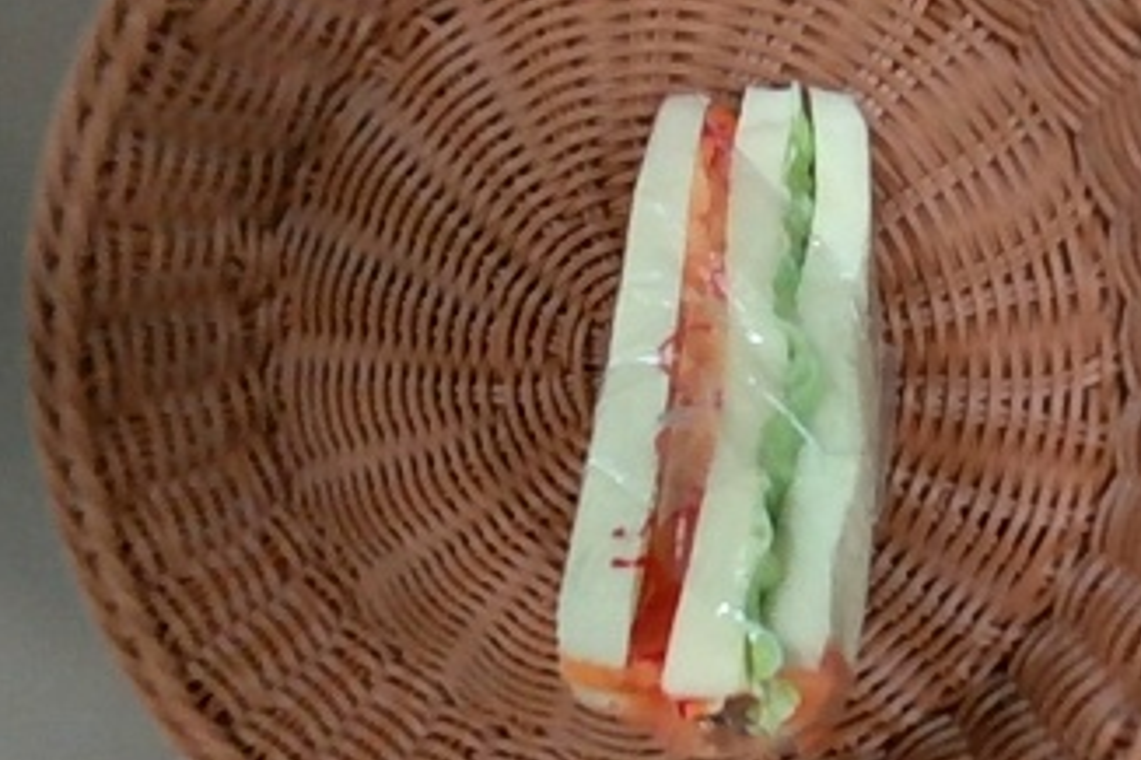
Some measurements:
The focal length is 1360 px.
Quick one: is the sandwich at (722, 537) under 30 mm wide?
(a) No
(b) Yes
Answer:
a
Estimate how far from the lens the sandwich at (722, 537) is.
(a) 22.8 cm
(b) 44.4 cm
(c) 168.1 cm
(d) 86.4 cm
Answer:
a
